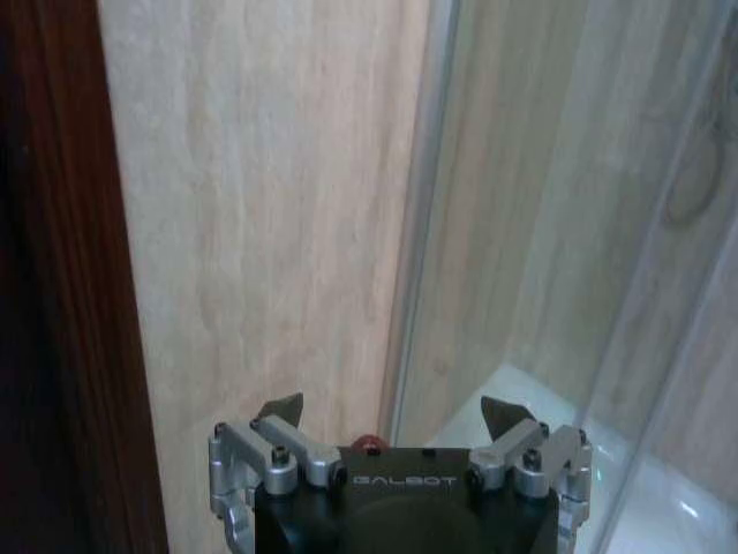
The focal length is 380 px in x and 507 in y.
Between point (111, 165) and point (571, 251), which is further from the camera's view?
point (571, 251)

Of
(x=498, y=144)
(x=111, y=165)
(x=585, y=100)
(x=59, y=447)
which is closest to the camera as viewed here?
(x=111, y=165)

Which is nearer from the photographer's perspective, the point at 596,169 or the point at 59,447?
the point at 59,447

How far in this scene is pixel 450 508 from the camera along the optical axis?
0.392 ft

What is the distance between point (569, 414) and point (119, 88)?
27.53 inches

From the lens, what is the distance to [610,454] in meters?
0.611

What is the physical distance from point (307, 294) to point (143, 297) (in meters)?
0.246

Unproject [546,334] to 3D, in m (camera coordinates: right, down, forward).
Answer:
(0.289, 0.064, 0.629)

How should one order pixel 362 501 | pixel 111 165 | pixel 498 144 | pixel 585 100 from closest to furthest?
pixel 362 501 < pixel 111 165 < pixel 585 100 < pixel 498 144

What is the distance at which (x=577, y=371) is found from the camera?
0.606m

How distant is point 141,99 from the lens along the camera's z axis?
1.244 feet

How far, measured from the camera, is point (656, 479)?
4.086 feet

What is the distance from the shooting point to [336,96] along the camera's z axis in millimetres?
554

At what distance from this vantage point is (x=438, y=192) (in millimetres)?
715

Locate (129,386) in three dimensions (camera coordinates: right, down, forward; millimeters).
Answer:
(-282, 90, 434)

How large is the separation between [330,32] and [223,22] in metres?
0.153

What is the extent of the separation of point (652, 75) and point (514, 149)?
0.188 meters

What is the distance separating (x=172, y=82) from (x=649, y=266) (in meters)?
0.628

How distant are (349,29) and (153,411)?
1.549 feet

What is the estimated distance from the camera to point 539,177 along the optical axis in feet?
1.967

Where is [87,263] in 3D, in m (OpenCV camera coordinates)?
(-0.288, -0.014, 0.377)

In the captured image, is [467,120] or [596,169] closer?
[596,169]

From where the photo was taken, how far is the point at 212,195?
1.512ft
